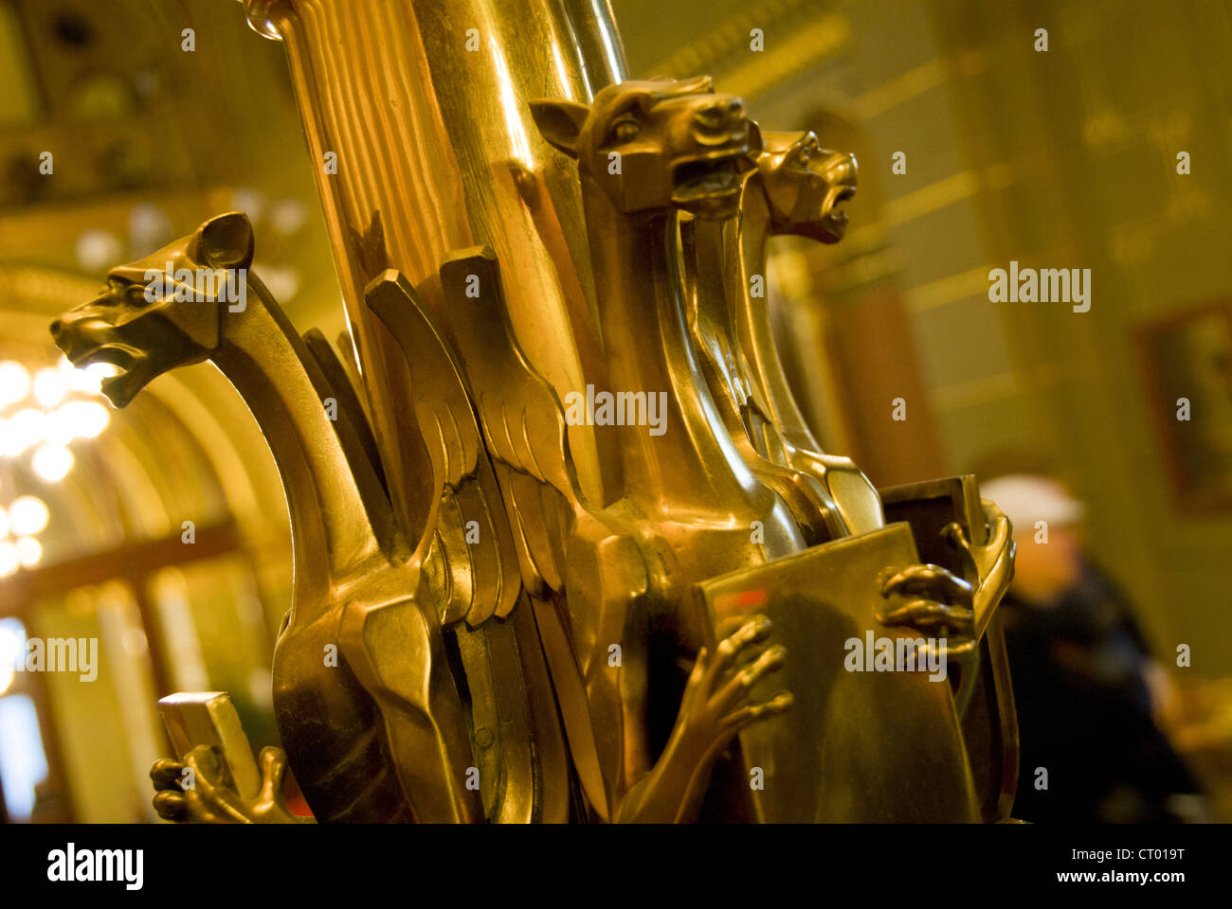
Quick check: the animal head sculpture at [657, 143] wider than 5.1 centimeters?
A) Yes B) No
A
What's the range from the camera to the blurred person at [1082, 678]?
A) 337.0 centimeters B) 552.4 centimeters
A
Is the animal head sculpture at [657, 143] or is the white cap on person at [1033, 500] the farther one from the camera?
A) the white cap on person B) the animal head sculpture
A
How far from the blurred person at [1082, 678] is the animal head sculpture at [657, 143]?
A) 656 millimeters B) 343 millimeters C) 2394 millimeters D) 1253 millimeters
C
